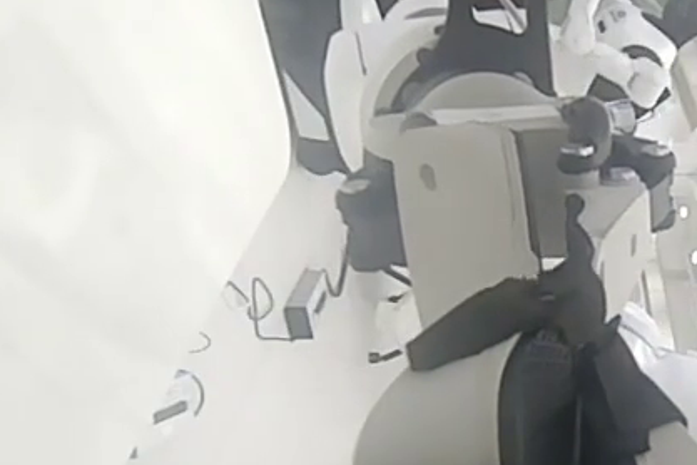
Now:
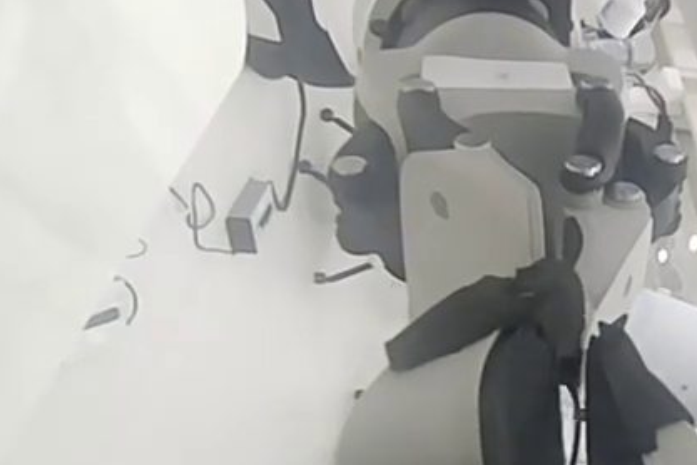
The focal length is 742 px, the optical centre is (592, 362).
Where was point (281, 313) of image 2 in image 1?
[338, 393]
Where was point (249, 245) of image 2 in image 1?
[306, 331]
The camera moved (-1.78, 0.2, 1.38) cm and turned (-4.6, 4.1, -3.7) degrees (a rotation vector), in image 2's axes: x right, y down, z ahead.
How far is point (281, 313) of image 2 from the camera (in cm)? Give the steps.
Match in image 1: (338, 393)
Lens distortion: small
Without the rotation = (338, 393) rotated by (4.6, -4.1, 3.7) degrees = (277, 315)
Shift in x = 277 - 281 = -4 px, too small to triangulate
Estimated depth ≈ 273.9 cm
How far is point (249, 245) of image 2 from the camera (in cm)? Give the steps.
Match in image 1: (306, 331)
Lens distortion: small
Without the rotation = (306, 331) rotated by (4.6, -4.1, 3.7) degrees = (245, 248)
Shift in x = 245 - 249 = -4 px, too small to triangulate
Estimated depth ≈ 240.4 cm
